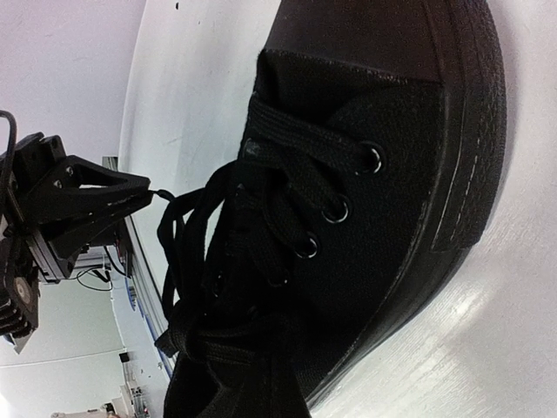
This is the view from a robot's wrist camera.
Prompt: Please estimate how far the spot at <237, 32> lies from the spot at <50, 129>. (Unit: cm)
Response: about 53.8 cm

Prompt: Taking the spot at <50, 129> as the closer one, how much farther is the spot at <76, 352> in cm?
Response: about 91.7 cm

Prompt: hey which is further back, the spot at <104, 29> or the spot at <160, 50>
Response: the spot at <104, 29>

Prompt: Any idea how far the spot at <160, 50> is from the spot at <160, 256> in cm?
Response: about 27.0 cm

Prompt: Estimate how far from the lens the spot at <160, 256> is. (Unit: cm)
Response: about 35.6 cm

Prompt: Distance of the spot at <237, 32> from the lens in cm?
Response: about 18.7 cm

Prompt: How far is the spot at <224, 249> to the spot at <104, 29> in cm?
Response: about 58.4 cm

